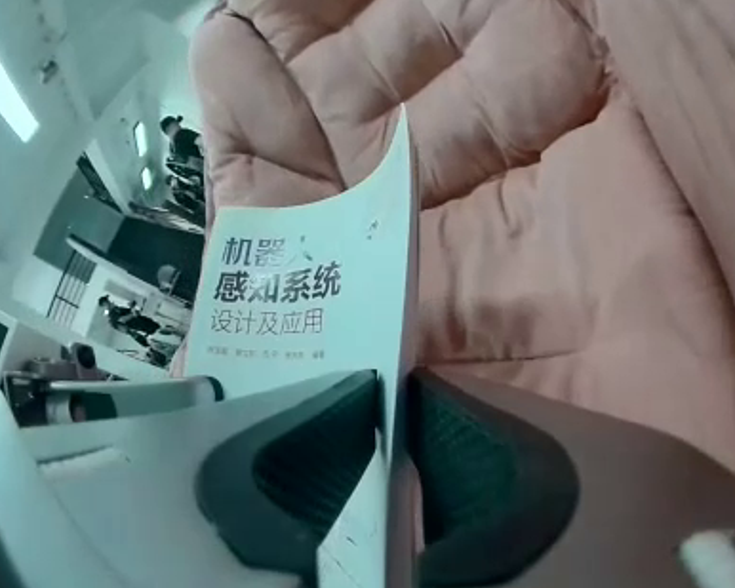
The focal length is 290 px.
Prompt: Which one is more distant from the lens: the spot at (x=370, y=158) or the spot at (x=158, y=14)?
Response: the spot at (x=158, y=14)

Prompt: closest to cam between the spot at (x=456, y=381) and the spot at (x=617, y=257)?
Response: the spot at (x=456, y=381)

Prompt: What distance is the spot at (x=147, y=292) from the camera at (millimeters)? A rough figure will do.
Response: 4779 mm

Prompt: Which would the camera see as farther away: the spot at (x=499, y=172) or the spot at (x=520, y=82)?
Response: the spot at (x=499, y=172)

